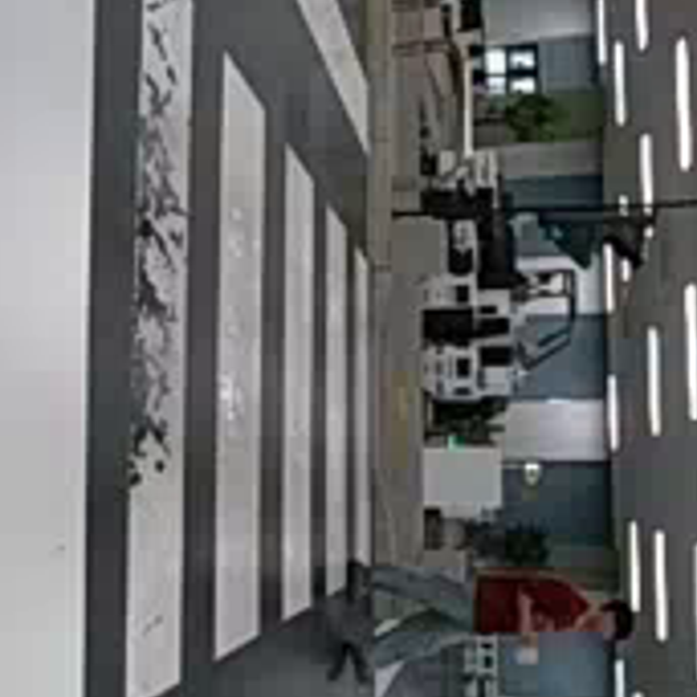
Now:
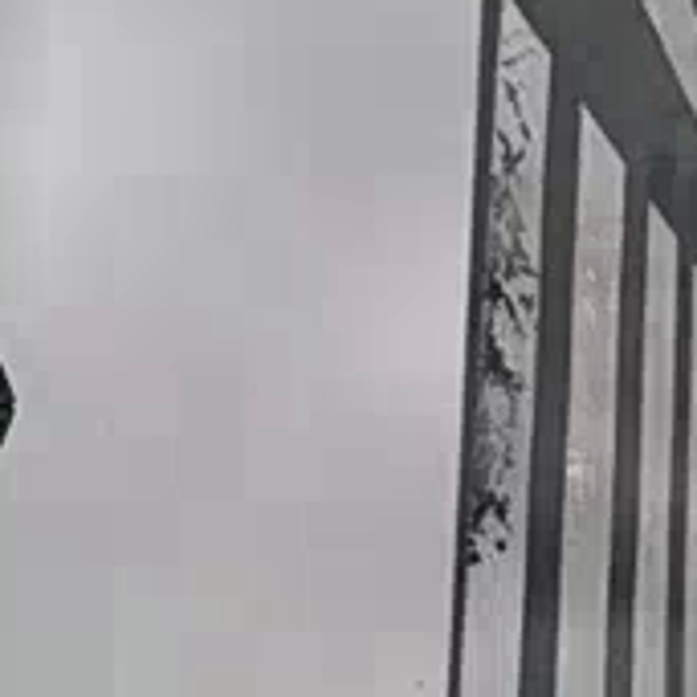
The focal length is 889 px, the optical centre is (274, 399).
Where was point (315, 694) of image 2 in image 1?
out of view
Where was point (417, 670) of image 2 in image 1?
[58, 541]
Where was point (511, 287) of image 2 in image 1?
[161, 225]
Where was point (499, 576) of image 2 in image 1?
[159, 495]
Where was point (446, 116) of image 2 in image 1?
[65, 99]
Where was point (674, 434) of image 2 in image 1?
[313, 358]
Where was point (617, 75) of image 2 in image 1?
[256, 26]
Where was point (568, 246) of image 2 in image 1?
[214, 187]
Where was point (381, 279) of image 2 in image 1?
[13, 235]
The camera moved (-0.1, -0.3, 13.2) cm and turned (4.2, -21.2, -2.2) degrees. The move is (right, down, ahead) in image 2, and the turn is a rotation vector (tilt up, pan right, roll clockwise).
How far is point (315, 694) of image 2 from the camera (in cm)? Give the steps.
Match in image 1: out of view, so can't triangulate
Estimated depth ≈ 37.1 cm
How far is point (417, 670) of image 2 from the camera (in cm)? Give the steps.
Match in image 1: (58, 541)
Lens distortion: small
Without the rotation = (58, 541) rotated by (-4.2, 21.2, 2.2) degrees = (385, 604)
Parallax in y = 604 - 670 = -66 px
Pixels from centre = 604 - 399 = 205 px
Depth = (focal length · move down - pixels from centre · move ahead) / parallax = (889 · (-0.3) - 205 · 13.2) / (-66) = (-266.7 - 2706) / (-66) = -2972.7 / (-66) = 45.0 cm
